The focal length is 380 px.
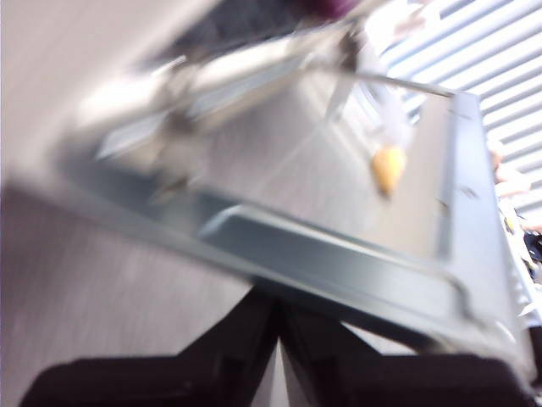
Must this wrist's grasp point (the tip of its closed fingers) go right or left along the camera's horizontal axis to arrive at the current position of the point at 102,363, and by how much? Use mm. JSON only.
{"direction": "left", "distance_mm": 27}

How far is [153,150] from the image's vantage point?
173 millimetres

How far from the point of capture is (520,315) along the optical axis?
0.107m

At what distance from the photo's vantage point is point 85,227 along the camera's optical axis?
19.2cm

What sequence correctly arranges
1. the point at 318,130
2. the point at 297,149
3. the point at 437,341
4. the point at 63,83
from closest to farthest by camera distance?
1. the point at 437,341
2. the point at 63,83
3. the point at 297,149
4. the point at 318,130

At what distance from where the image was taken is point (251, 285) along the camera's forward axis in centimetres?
10.1

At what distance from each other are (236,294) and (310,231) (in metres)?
0.163

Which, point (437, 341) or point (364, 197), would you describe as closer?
point (437, 341)

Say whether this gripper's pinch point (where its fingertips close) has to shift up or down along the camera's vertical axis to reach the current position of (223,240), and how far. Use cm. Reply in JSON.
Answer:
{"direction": "up", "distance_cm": 2.0}

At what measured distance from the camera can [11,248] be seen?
0.164 meters

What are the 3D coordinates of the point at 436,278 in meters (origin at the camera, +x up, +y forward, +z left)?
(-0.020, 0.103, -0.042)

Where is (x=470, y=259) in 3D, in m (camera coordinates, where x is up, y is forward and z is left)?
(-0.017, 0.119, -0.060)

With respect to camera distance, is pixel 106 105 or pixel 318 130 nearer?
pixel 106 105

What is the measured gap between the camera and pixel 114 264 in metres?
0.198

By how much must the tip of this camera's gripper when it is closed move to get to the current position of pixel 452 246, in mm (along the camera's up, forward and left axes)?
(16, 1, -56)

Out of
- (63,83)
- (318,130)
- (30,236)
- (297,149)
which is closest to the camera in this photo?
(63,83)

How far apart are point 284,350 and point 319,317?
0.083 feet

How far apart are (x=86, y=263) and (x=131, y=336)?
0.043 m

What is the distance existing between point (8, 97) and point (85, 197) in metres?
0.043

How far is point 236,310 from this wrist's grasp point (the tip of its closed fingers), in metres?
0.027

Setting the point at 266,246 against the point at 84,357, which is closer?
the point at 266,246

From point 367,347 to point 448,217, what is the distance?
7.9cm

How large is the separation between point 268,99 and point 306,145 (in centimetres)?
6.8

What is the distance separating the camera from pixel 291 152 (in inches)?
15.06

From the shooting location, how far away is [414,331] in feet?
0.294

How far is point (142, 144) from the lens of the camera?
0.166m

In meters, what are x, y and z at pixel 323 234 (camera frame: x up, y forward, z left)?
(-0.009, 0.110, -0.013)
